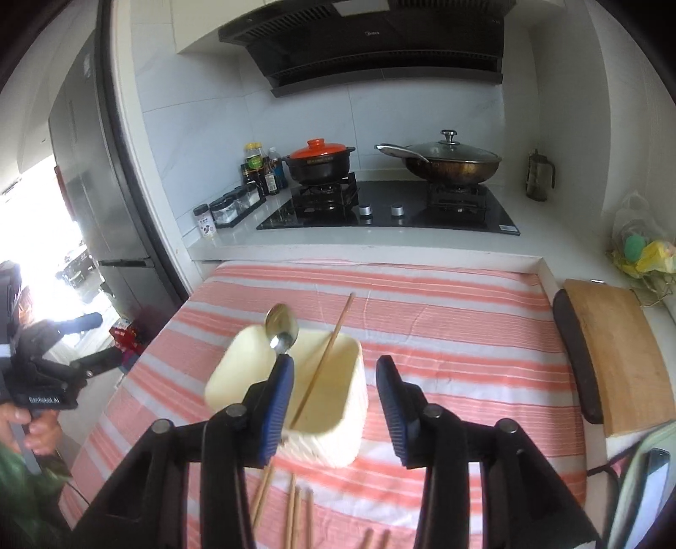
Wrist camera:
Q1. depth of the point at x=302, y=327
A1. It's about 19.1in away.

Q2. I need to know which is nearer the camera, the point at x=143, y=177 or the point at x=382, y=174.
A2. It's the point at x=143, y=177.

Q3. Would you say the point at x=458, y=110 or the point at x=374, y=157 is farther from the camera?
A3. My answer is the point at x=374, y=157.

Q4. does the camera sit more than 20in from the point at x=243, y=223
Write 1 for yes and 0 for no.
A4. 1

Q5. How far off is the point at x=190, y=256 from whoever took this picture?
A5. Maybe 31.5in.

